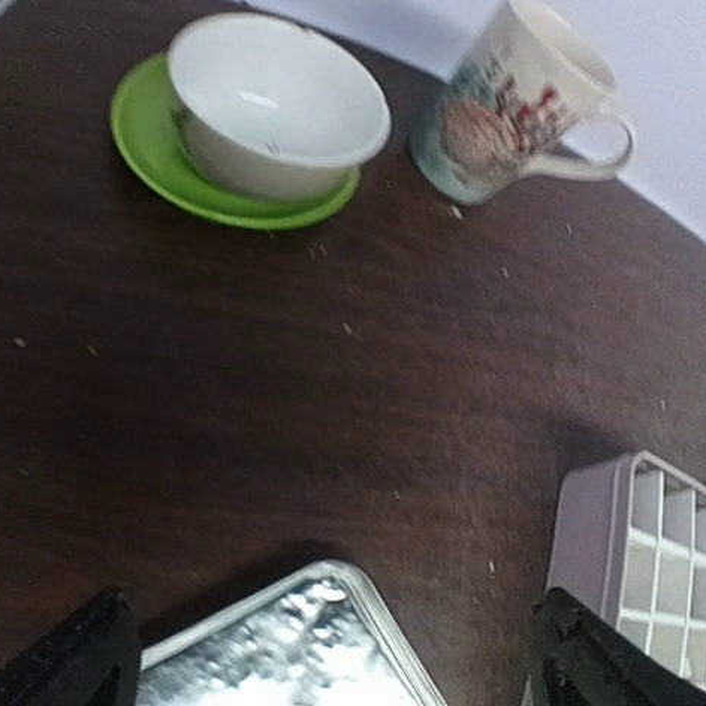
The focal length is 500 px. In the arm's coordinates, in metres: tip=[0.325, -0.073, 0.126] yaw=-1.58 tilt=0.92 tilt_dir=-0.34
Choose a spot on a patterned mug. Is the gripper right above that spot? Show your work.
Patterned mug: pixel (530, 81)
Spot straight below the gripper: (221, 593)
Error right in the picture ≈ 0.124 m
Error up in the picture ≈ 0.258 m
Picture right, in the arm's axes = (cos(yaw), sin(yaw)) = (cos(-1.58), sin(-1.58)) = (-0.009, -1.000)
Picture up, in the arm's axes = (-sin(yaw), cos(yaw)) = (1.000, -0.009)
Move = error right · picture right + error up · picture up = 0.124 · (-0.009, -1.000) + 0.258 · (1.000, -0.009) = (0.257, -0.126) m
Goal = tip + move = (0.325, -0.073) + (0.257, -0.126) = (0.582, -0.199) m
Length of the move = √(0.257² + (-0.126)²) = 0.286 m
Lined up (within 0.02 m)? 0.286 ≥ 0.02, so no
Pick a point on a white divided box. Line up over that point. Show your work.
White divided box: pixel (649, 549)
Spot straight below the gripper: (221, 593)
Error right in the picture ≈ 0.231 m
Error up in the picture ≈ 0.009 m
Picture right, in the arm's axes = (cos(yaw), sin(yaw)) = (cos(-1.58), sin(-1.58)) = (-0.009, -1.000)
Picture up, in the arm's axes = (-sin(yaw), cos(yaw)) = (1.000, -0.009)
Move = error right · picture right + error up · picture up = 0.231 · (-0.009, -1.000) + 0.009 · (1.000, -0.009) = (0.007, -0.231) m
Goal = tip + move = (0.325, -0.073) + (0.007, -0.231) = (0.332, -0.304) m
Length of the move = √(0.007² + (-0.231)²) = 0.231 m
Lined up before the move (within 0.02 m)? 0.231 ≥ 0.02, so no
